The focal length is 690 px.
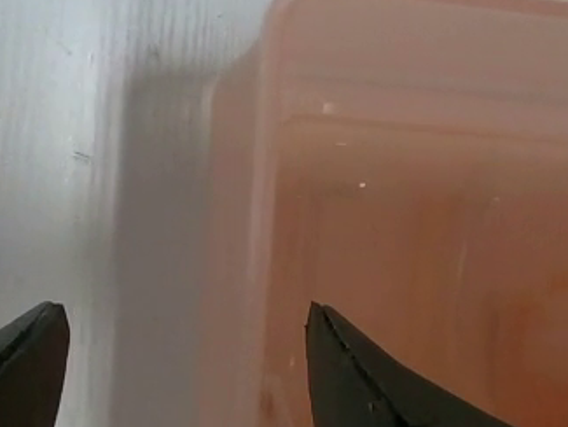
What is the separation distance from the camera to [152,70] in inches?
10.14

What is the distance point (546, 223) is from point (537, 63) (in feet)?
0.24

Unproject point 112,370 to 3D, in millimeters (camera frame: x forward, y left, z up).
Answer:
(260, 67, -61)

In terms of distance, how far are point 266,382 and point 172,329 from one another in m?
0.05

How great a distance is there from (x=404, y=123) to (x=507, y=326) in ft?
0.35

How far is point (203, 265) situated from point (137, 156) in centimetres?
5.0

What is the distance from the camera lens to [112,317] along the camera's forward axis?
259 millimetres

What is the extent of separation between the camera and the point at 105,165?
0.25 meters

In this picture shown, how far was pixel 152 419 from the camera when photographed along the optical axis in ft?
0.88

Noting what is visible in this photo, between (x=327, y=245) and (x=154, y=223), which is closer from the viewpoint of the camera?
(x=154, y=223)

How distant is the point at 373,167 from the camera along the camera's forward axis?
29.7 centimetres

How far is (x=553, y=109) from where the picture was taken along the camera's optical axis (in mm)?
329

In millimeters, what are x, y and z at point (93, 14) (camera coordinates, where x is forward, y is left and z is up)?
(248, 70, 73)

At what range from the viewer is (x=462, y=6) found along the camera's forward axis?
309 millimetres

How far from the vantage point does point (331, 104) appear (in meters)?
0.29

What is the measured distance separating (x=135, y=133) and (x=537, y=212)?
18.9 centimetres

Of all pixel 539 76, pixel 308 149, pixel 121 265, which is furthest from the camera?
pixel 539 76

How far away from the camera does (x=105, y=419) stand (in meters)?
0.26

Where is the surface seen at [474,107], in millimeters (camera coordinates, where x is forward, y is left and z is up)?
(313, -83, 46)

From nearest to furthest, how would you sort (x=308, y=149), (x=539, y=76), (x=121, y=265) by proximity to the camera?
(x=121, y=265)
(x=308, y=149)
(x=539, y=76)

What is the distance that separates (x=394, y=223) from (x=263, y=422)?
10.1 centimetres

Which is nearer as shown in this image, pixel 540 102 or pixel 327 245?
pixel 327 245

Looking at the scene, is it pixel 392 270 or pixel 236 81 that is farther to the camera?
pixel 392 270
